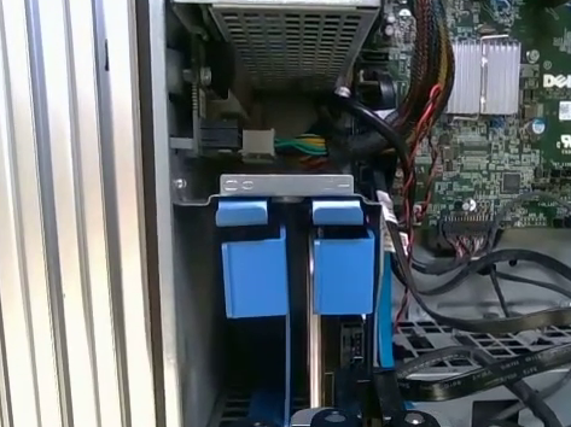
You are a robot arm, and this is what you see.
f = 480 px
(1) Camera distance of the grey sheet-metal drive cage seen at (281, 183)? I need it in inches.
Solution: 6.3 inches
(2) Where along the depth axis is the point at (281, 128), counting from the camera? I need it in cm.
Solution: 29.2 centimeters
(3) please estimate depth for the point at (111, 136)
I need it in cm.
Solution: 31.3 centimeters
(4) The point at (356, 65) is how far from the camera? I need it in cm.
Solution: 28.5 centimeters
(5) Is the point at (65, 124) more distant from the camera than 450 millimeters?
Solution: No
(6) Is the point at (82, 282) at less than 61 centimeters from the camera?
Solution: Yes
